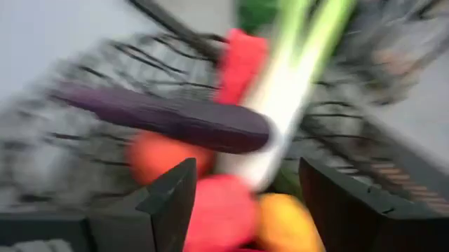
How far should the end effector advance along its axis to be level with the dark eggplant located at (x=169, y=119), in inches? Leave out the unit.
2.7

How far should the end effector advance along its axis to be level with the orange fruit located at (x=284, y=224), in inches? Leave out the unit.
2.3

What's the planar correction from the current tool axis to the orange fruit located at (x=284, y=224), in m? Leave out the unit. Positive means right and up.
0.041, -0.093

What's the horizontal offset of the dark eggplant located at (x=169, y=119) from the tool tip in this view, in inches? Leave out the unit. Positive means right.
-2.1

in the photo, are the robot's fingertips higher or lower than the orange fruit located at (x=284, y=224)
higher

